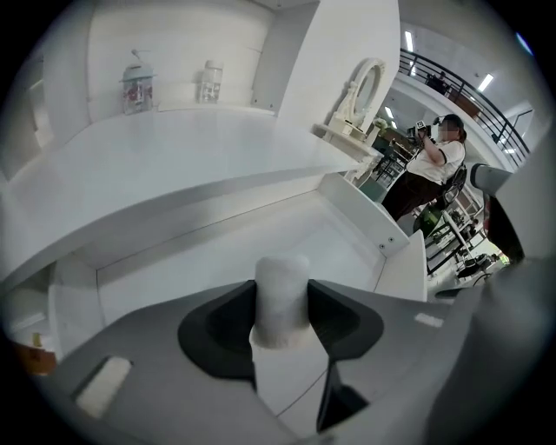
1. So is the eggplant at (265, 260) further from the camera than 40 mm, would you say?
I don't see the eggplant anywhere in the frame.
2. How far does the camera sit from the spot at (213, 141)? Answer in mm. Use a full sentence.
In camera coordinates, the spot at (213, 141) has a depth of 146 mm.
3. Where in the image do you see a small white cylinder, and how far from the camera (in mm)?
(281, 279), 83 mm
4. Give the pixel coordinates of the pale drawer floor.
(217, 260)
